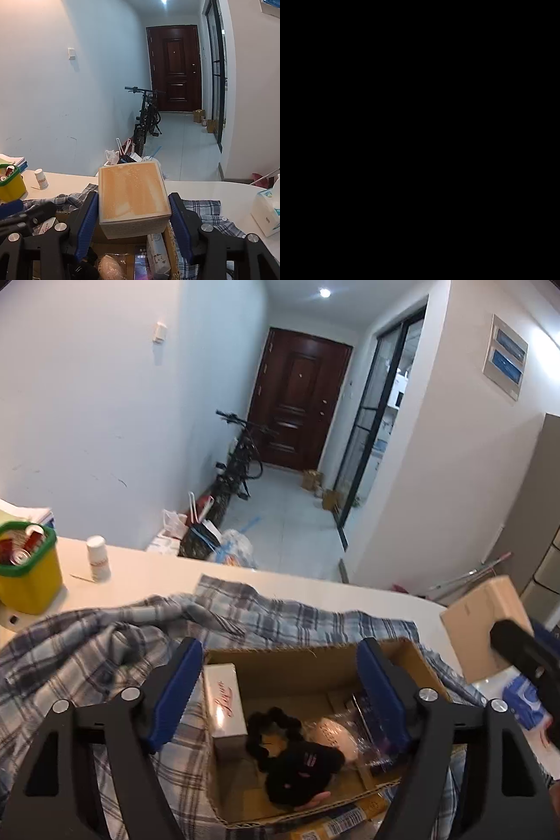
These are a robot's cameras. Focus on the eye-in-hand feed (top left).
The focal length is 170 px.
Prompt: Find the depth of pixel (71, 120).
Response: about 1198 mm

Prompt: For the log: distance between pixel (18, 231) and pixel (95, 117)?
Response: about 1540 mm

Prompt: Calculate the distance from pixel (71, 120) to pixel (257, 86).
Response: about 1530 mm

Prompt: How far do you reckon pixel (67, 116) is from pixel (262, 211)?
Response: about 1251 mm

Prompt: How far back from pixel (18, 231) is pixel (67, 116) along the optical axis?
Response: about 1070 mm

